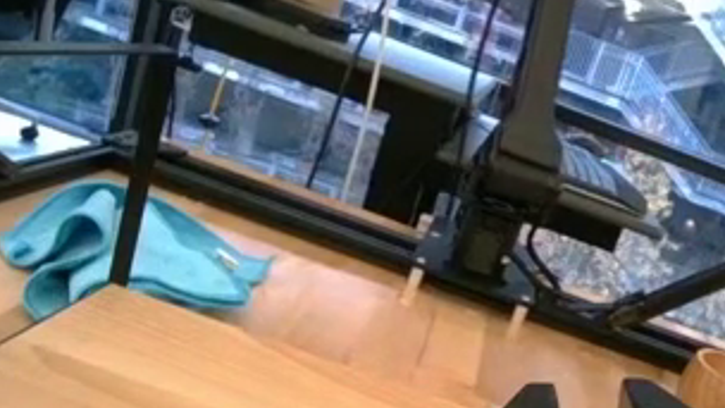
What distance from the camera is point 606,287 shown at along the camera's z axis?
2.811ft

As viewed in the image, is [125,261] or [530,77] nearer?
[125,261]

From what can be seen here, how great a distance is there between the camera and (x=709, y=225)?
3175 mm

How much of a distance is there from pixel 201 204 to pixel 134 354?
1.301 ft

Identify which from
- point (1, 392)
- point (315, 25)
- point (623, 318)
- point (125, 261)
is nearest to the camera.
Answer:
point (1, 392)

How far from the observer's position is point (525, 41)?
2.485ft

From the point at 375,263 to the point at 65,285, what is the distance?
31.8 cm

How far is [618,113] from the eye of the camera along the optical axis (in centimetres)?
317.7

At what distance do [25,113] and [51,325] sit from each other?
332.4 cm

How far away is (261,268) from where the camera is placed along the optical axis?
647mm

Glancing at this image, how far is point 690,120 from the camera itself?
10.238 feet

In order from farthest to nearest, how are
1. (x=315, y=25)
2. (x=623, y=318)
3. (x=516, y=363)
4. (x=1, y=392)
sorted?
(x=315, y=25) > (x=623, y=318) > (x=516, y=363) > (x=1, y=392)

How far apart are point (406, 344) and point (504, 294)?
0.560ft

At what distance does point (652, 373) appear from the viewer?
70.5 centimetres

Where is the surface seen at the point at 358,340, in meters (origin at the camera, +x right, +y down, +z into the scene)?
(-0.001, 0.104, 0.597)

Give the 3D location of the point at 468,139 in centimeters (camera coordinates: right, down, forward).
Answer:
(14.9, -8.8, 107.3)

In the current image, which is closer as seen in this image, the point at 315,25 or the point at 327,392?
the point at 327,392

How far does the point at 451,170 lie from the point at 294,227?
383mm

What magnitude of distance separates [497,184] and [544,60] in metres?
0.136

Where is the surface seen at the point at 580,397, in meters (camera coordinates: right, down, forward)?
(0.180, 0.160, 0.611)

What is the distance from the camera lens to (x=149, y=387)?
37.8 cm

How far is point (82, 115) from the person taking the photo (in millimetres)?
3507
